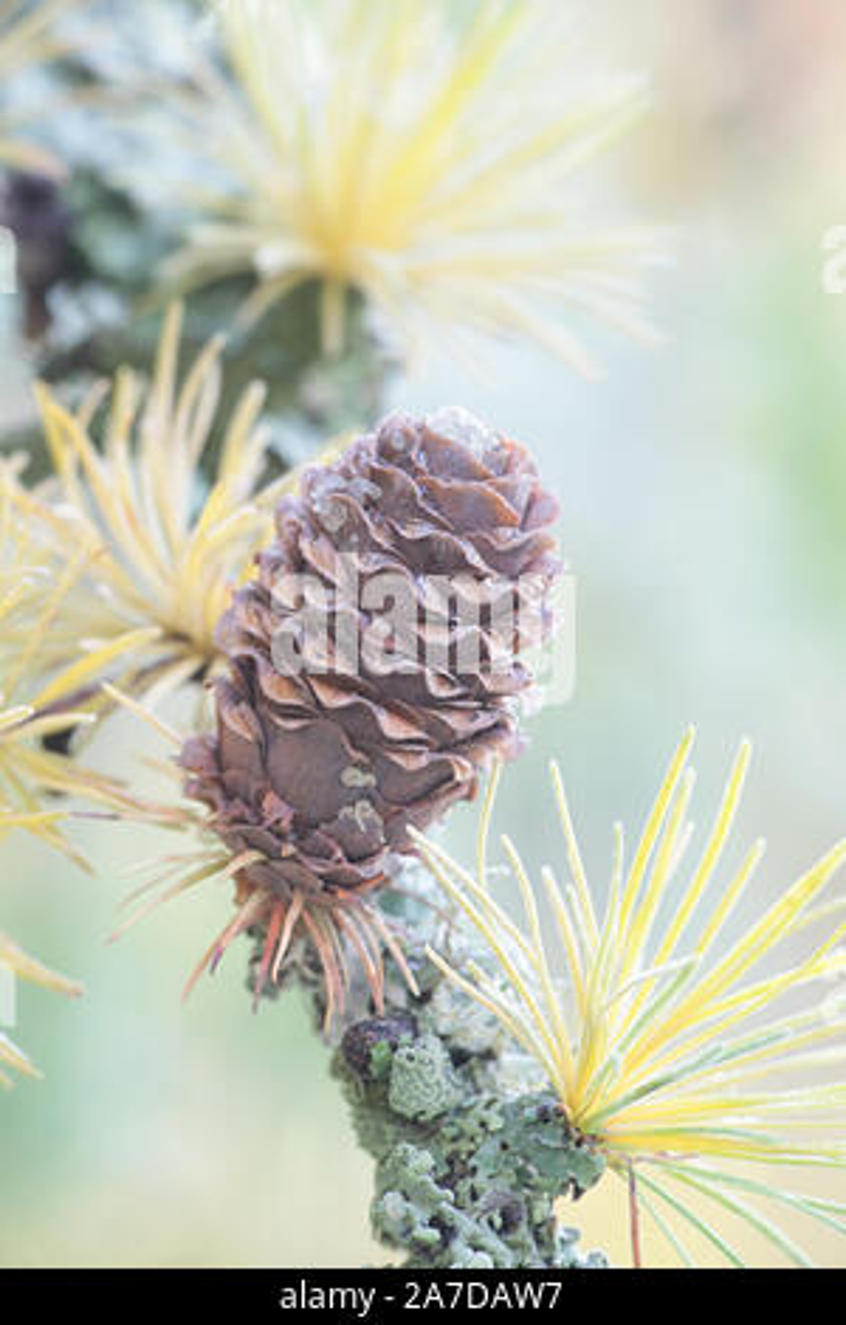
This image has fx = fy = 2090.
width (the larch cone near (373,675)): 0.02m.
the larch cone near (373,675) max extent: 0.04m.
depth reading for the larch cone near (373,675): 0.12m.
